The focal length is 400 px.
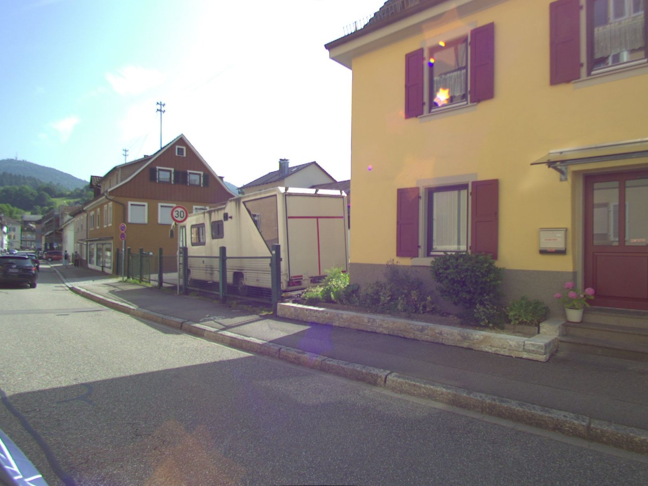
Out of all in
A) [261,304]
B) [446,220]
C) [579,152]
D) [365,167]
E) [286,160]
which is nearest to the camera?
[579,152]

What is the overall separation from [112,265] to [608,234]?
27.2 metres

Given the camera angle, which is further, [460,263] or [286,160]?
[286,160]

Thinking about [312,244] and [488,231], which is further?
[312,244]

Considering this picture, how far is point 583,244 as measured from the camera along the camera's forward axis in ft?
21.1

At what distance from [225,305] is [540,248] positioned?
765cm

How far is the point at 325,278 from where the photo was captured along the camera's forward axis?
11.8 metres

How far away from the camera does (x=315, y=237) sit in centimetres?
1157

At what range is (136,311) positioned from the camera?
34.6ft

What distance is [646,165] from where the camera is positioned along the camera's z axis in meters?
5.99

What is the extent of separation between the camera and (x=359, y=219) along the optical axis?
8.94 m

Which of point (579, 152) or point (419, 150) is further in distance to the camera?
point (419, 150)

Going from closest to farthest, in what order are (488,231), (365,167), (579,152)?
1. (579,152)
2. (488,231)
3. (365,167)

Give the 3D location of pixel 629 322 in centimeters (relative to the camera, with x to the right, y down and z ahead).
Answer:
(438, 110, 582)

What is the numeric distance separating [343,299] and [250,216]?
499 cm

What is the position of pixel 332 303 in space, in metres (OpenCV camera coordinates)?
(0.18, 1.27, 8.71)

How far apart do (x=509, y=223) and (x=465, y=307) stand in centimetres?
164

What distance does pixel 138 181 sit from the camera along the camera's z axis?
88.9 ft

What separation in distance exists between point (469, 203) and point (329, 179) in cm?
4233

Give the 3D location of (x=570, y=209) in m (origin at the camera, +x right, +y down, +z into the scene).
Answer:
(3.82, -0.51, 6.32)

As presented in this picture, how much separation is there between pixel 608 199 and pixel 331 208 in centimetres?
701

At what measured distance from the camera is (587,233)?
6422 millimetres

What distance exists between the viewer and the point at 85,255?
123 feet
